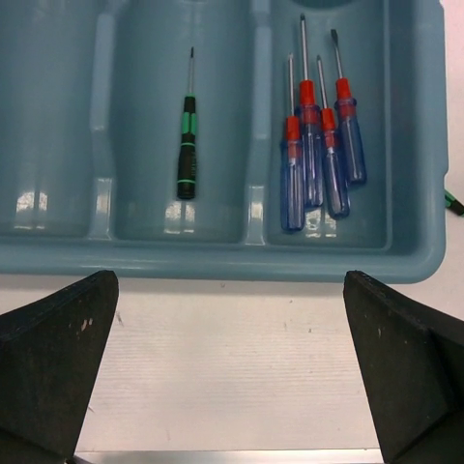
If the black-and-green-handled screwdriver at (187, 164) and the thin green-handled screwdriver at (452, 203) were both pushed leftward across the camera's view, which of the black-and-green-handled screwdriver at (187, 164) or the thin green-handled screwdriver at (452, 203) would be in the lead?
the black-and-green-handled screwdriver
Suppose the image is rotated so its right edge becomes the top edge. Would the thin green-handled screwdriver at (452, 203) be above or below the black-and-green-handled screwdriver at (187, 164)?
above
